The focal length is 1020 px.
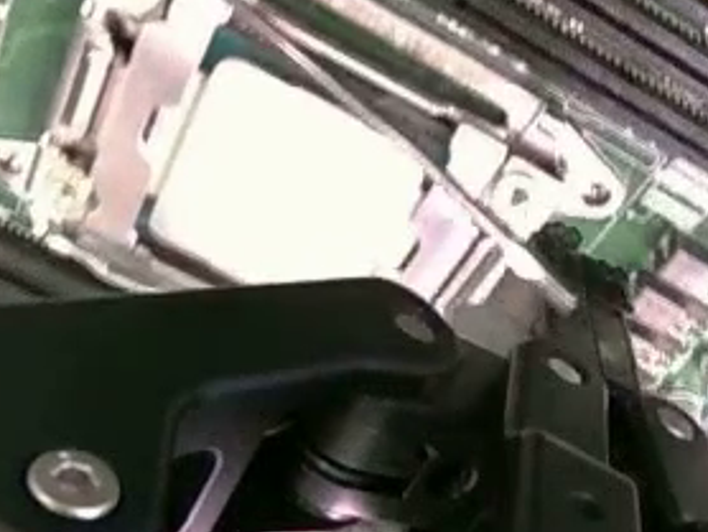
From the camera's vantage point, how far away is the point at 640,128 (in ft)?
0.539

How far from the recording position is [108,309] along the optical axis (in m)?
0.093

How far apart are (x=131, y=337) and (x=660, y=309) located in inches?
4.61

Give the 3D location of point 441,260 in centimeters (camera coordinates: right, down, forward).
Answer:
(1.6, -0.1, 18.6)

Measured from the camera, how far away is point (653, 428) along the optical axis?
4.51 inches

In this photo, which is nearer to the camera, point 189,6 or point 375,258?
point 189,6

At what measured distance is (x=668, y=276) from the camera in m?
0.176

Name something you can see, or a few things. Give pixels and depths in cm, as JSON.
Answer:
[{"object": "cpu", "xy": [291, 179], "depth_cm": 17.9}]

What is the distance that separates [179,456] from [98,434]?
0.73 inches

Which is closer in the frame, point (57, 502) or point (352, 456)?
point (57, 502)

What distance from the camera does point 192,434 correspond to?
0.294 feet

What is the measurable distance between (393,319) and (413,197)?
67 millimetres

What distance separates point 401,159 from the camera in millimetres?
172

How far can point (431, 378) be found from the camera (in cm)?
10.6

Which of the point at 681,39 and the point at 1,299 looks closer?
the point at 681,39

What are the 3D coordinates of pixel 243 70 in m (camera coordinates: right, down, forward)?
(-0.017, -0.031, 0.168)

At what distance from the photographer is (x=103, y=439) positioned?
78 mm

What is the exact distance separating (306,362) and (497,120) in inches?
3.33
